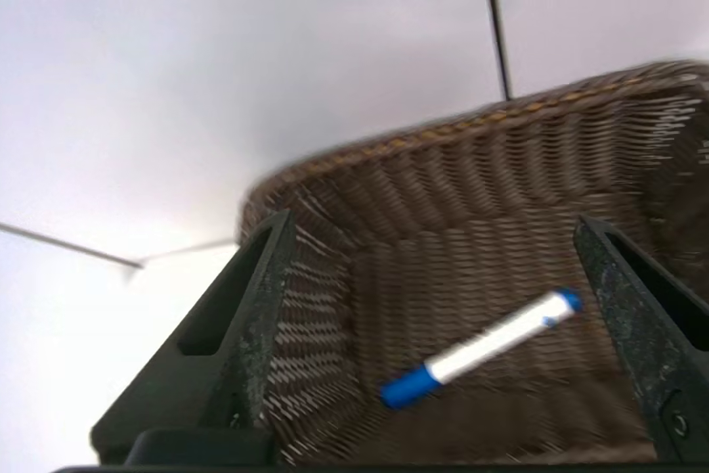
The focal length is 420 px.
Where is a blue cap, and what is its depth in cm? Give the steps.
Position in the image: (411, 387)
Edges: (383, 402), (431, 376)
Size in pixels = √((431 - 383)² + (402 - 376)²) = 55 px
True size ≈ 4.0 cm
Distance from the camera = focal length × true size / size in pixels = 420 × 4.0 / 55 = 30.5 cm
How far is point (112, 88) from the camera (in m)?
0.229
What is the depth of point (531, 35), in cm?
22.1
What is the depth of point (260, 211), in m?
0.283
